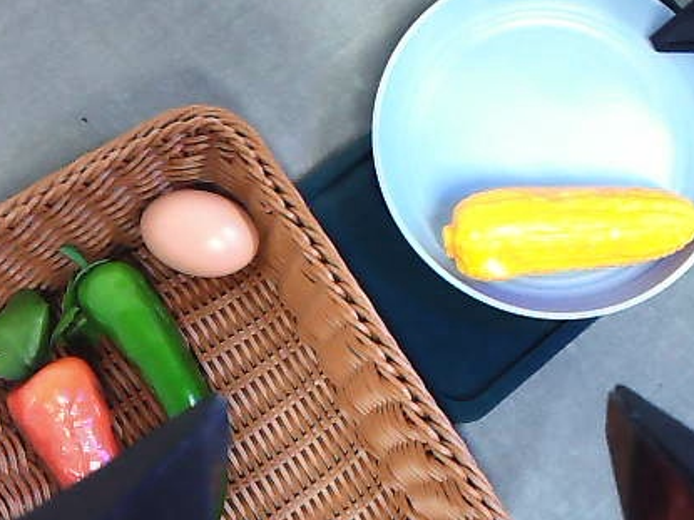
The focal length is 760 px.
range delta the spot at x=69, y=10 minus the red-orange vegetable @ x=66, y=418	4 inches
spatial distance the red-orange vegetable @ x=66, y=418 to the green pepper @ x=149, y=336	2 inches
camera-to-spot at x=681, y=270 distance	16 inches
viewer distance to the green pepper @ x=149, y=336	15 inches
closer: the spot at x=112, y=54 or the spot at x=146, y=346	the spot at x=146, y=346
